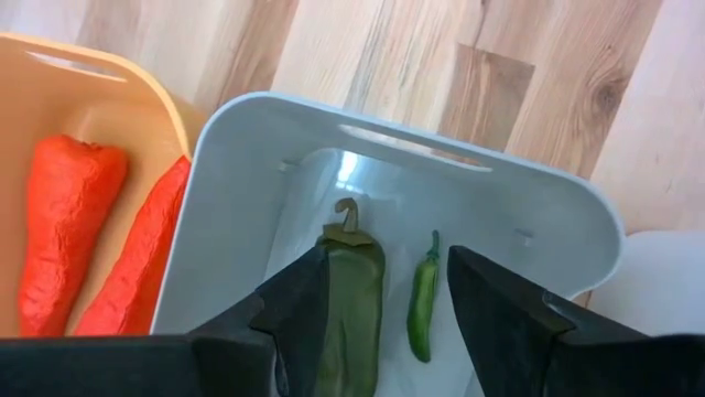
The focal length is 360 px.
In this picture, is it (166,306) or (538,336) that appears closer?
(538,336)

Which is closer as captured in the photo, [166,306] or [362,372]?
[166,306]

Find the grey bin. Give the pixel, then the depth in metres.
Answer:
(529, 222), 0.158 metres

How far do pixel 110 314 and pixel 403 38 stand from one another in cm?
21.4

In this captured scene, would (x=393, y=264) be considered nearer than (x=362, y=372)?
No

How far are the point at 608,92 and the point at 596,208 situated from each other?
0.342 feet

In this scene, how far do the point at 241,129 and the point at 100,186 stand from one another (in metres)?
0.113

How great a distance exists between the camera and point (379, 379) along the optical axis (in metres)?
0.196

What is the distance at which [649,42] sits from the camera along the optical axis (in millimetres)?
172

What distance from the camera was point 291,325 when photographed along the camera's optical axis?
0.068 meters

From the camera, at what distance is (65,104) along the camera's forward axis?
7.84 inches

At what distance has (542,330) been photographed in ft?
0.198

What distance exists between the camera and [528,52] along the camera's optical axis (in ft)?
0.592

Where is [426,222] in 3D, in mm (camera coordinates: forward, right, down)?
(189, 37, 11)

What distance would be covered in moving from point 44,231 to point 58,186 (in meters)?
0.028

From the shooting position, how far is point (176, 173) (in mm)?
192

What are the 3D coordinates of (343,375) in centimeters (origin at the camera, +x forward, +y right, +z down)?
(16.8, -0.6, 8.2)

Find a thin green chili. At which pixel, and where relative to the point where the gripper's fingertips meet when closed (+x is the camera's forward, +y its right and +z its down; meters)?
(424, 303), offset (0.073, 0.025, 0.033)

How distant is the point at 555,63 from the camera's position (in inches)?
7.03

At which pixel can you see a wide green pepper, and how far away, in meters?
(350,298), 0.167 meters
